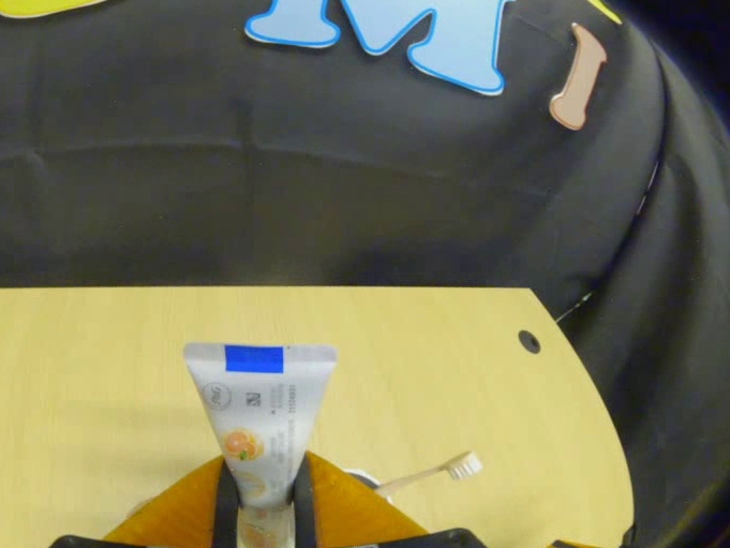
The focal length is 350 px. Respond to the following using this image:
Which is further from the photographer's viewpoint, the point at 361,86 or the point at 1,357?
the point at 361,86

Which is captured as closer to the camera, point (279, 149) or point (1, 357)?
point (1, 357)

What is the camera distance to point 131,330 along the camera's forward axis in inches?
12.78

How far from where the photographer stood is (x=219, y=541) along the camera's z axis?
2.28 inches

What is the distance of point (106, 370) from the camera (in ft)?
0.90

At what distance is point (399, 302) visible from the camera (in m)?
0.51

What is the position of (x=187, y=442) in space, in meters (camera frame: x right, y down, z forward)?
(-0.157, 0.181, 0.253)

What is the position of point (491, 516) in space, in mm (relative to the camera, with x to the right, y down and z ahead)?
(182, 301, 290)

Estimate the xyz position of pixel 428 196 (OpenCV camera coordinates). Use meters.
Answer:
(0.116, -0.150, 0.581)

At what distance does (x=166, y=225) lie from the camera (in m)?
0.43

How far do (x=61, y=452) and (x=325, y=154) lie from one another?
52.9 cm

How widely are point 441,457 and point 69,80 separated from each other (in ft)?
2.25

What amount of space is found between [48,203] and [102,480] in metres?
0.43

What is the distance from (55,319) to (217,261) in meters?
0.27

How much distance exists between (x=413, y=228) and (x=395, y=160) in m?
0.15

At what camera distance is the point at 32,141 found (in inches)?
10.19

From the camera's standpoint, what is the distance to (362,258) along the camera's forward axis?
2.008 feet

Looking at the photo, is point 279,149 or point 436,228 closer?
point 279,149

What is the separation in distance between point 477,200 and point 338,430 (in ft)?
1.69

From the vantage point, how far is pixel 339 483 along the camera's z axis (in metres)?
0.10

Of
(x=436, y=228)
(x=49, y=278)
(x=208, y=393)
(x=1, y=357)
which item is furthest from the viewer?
(x=436, y=228)

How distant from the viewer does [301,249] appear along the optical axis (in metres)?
0.55

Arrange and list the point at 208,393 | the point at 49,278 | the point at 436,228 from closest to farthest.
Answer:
the point at 208,393 < the point at 49,278 < the point at 436,228
